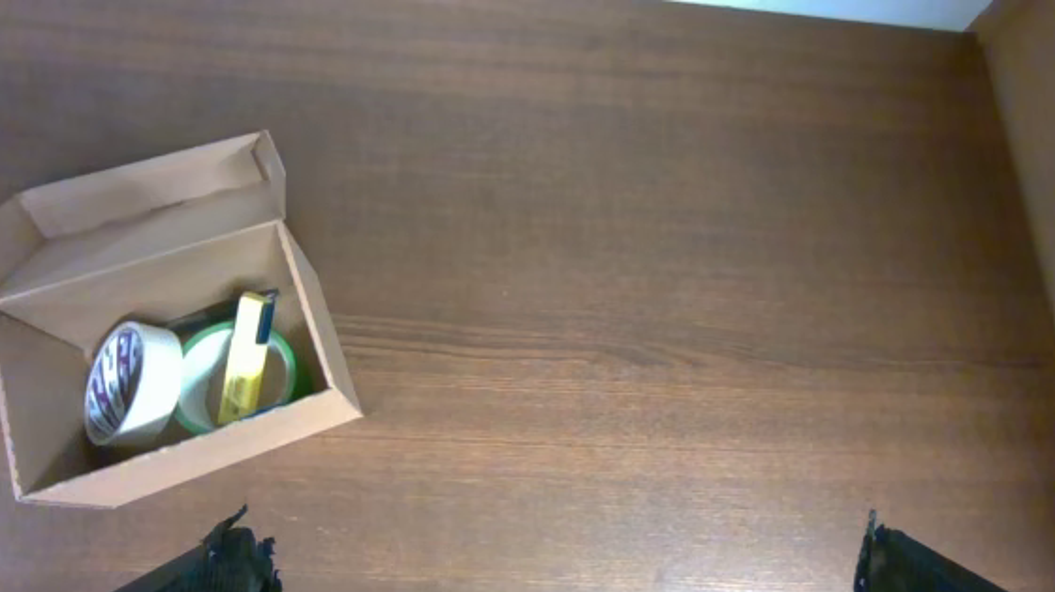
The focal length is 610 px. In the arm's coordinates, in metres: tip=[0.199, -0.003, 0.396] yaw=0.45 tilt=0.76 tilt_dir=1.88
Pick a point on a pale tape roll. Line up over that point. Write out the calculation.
Pale tape roll: pixel (134, 376)
Spot straight below the gripper: (496, 546)
Gap right in the image ~ -0.259 m
Gap up in the image ~ 0.110 m
Image right, in the arm's axes = (cos(yaw), sin(yaw)) = (cos(0.45), sin(0.45)) = (0.900, 0.435)
Image up, in the arm's axes = (-sin(yaw), cos(yaw)) = (-0.435, 0.900)
Move = gap right * image right + gap up * image up = -0.259 * (0.900, 0.435) + 0.110 * (-0.435, 0.900) = (-0.281, -0.014) m
Goal = tip + move = (0.199, -0.003) + (-0.281, -0.014) = (-0.082, -0.017) m
Length of the move = sqrt((-0.281)**2 + (-0.014)**2) = 0.281 m
Lined up already (within 0.02 m)? 0.281 >= 0.02, so no
